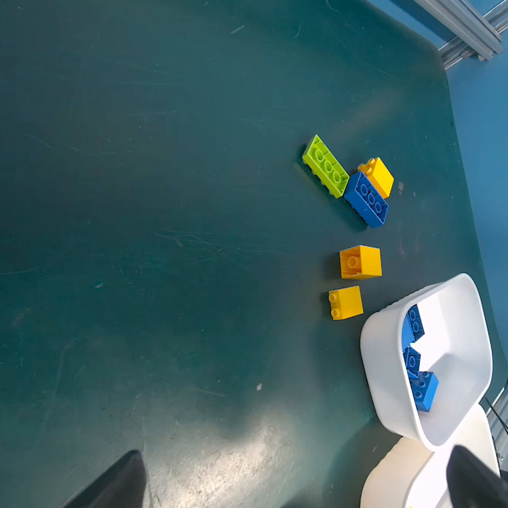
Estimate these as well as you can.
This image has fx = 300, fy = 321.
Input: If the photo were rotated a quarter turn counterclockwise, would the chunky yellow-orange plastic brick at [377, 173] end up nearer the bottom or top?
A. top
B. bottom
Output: A
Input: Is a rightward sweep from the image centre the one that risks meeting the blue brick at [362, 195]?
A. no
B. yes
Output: B
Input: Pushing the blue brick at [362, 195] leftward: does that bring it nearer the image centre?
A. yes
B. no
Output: A
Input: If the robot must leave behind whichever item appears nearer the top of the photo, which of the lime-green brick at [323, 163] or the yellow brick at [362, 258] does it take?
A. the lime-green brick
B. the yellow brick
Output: B
